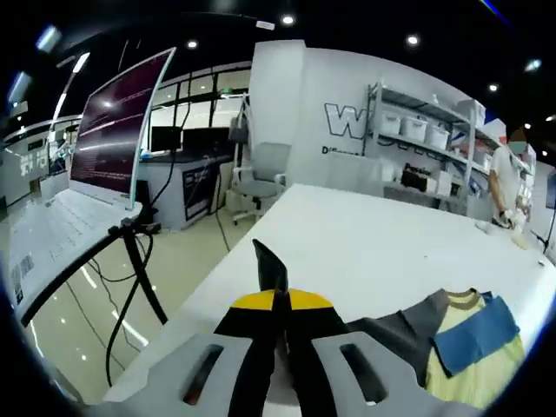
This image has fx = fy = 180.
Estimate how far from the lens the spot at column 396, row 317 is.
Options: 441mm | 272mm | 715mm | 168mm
168mm
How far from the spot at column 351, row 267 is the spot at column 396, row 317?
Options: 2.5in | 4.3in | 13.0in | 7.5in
4.3in
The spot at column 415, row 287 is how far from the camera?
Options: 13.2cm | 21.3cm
21.3cm
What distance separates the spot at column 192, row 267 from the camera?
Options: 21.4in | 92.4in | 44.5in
44.5in
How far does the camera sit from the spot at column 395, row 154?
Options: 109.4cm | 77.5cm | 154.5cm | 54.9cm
109.4cm
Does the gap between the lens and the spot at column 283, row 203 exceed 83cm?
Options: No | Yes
No
